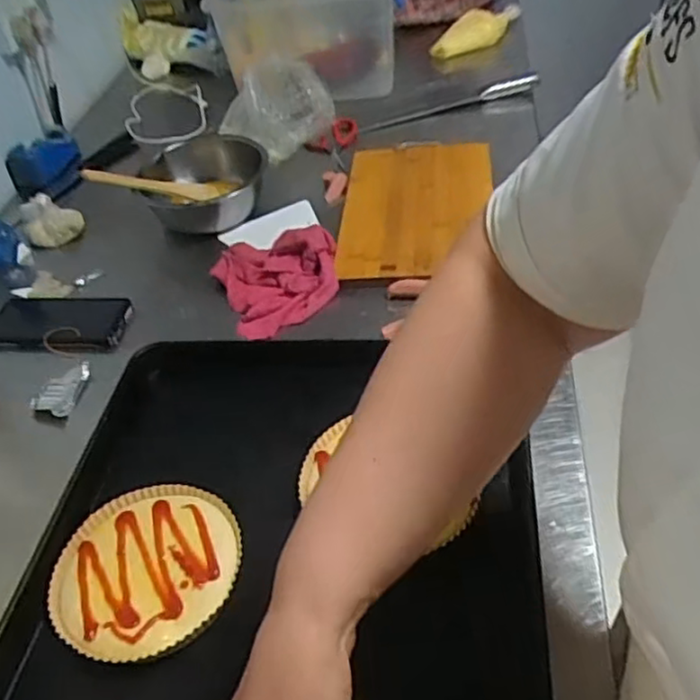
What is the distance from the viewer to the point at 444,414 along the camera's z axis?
0.353 meters

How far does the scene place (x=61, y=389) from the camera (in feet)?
2.337

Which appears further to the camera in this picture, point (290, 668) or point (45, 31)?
point (45, 31)

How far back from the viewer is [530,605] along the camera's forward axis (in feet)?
1.610

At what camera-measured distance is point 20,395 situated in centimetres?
75.3

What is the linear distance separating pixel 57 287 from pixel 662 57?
2.510ft

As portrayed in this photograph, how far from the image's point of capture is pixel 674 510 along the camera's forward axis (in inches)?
8.36

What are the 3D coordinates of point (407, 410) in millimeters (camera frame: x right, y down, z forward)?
(29, 31, 349)

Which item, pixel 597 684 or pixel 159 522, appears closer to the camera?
pixel 597 684

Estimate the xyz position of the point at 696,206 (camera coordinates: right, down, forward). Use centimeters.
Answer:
(11.2, -4.6, 22.1)

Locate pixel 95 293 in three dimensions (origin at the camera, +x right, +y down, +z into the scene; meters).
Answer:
(-0.317, -0.070, 0.852)

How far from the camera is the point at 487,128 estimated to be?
1.109 m

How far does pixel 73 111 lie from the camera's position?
1216 millimetres

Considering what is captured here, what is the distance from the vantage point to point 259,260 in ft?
2.692

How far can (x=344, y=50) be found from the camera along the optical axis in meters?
1.283

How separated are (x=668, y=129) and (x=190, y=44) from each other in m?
1.308

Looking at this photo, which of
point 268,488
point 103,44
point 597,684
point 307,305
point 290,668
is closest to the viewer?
point 290,668

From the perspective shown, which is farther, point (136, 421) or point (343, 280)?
point (343, 280)

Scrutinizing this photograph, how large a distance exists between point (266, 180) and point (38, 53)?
0.463 m

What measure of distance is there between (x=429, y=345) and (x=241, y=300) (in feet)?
1.523

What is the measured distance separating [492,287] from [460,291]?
0.017 meters

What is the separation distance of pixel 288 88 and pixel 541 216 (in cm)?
78.7

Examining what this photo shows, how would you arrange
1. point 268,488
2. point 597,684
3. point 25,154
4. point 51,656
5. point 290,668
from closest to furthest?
1. point 290,668
2. point 597,684
3. point 51,656
4. point 268,488
5. point 25,154
